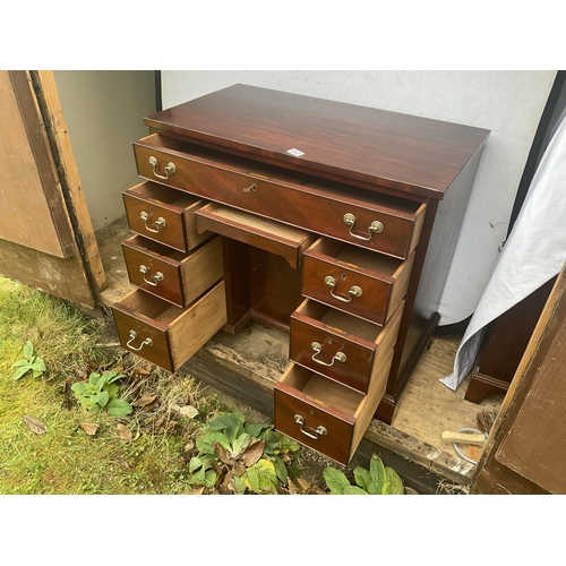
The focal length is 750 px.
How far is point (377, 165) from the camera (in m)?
1.943
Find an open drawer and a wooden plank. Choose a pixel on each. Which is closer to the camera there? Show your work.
Open drawer: at (285, 195), depth ≈ 199.7 cm
Wooden plank: at (69, 176), depth ≈ 243.8 cm
Comparison: 199.7 < 243.8
Answer: open drawer
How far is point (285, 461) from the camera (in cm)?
247.3
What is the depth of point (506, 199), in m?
2.294
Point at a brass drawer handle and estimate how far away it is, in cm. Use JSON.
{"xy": [370, 229], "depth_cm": 189.7}
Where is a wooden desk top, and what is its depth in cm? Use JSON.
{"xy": [327, 136], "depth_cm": 210.6}
